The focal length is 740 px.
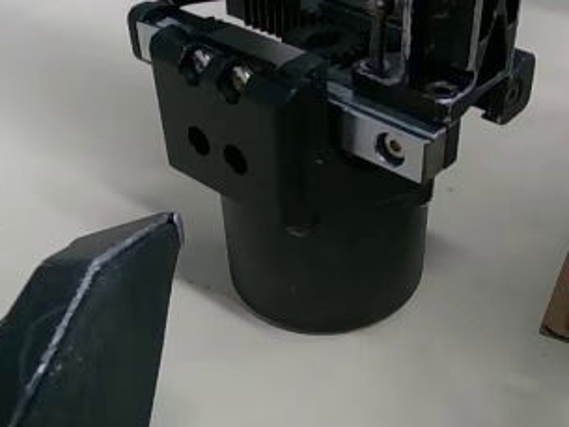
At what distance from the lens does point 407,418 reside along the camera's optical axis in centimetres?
14.4

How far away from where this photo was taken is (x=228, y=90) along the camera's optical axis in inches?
4.81

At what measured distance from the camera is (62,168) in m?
0.21

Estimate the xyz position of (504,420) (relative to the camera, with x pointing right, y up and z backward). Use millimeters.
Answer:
(42, -40, -141)

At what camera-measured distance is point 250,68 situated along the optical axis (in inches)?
4.67

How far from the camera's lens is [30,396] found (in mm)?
64

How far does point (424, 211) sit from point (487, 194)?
50 millimetres

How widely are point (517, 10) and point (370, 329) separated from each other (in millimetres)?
78

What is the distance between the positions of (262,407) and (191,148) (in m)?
0.05

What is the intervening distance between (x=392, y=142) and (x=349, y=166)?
16 millimetres

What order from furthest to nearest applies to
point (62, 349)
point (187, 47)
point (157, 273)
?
point (187, 47)
point (157, 273)
point (62, 349)

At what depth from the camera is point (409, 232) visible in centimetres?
15.2

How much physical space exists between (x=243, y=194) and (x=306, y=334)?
1.73 inches

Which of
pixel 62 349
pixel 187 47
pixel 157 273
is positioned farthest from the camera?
pixel 187 47

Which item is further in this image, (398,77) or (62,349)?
(398,77)

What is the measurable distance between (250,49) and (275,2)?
3.1 centimetres

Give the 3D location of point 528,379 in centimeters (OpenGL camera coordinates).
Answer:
(5.0, -3.4, -14.8)

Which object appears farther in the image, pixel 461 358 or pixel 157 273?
pixel 461 358

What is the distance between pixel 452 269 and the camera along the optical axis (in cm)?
17.5

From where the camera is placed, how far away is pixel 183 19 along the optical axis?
0.14 m

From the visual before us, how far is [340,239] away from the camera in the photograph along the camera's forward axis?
0.14 metres

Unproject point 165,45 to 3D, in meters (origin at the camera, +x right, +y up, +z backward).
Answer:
(-0.021, 0.029, -0.130)
